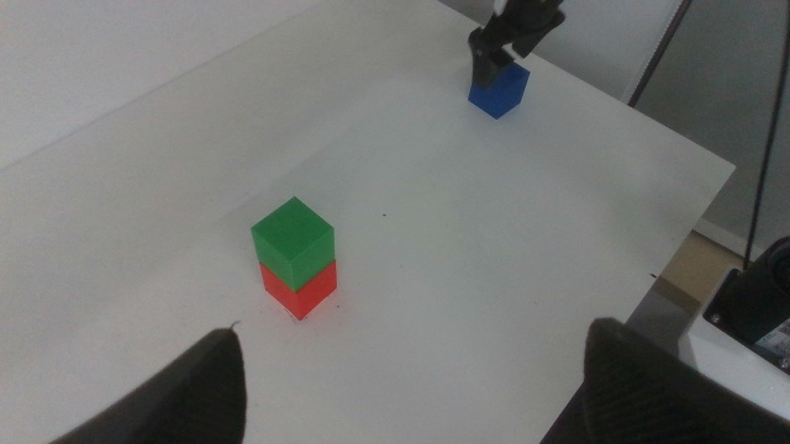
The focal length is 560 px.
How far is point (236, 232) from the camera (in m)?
0.59
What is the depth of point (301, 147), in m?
0.67
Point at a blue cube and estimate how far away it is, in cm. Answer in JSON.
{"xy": [495, 99], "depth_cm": 69.0}
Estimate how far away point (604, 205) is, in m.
0.63
